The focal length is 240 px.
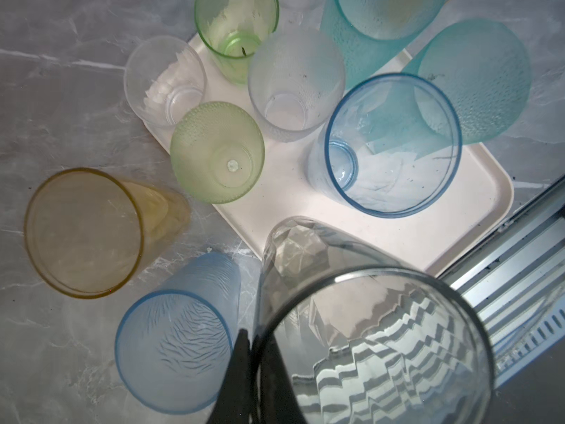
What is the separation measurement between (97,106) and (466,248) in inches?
18.60

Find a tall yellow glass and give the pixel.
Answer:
(83,232)

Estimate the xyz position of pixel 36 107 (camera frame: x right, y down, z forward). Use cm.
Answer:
(-30.9, -12.3, 26.2)

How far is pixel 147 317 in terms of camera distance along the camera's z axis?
16.0 centimetres

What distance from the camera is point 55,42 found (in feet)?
0.850

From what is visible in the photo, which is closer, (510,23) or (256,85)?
(256,85)

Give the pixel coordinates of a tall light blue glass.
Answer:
[178,348]

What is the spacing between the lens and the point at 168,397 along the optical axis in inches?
6.42

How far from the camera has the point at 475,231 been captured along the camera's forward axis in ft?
1.012

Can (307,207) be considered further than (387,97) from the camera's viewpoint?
Yes

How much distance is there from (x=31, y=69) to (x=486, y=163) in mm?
559

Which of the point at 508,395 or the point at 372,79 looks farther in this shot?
the point at 508,395

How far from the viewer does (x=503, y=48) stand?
0.184m

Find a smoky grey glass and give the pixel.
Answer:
(366, 331)

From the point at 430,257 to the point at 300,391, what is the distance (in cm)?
26.7

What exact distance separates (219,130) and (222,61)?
71 millimetres

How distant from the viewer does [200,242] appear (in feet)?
0.951

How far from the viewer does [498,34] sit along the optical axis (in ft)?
0.599

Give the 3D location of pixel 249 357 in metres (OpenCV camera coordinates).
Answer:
(-0.011, 0.044, 0.078)

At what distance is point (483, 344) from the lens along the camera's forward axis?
8.9 cm

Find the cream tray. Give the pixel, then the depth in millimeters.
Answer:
(457, 205), 308 millimeters
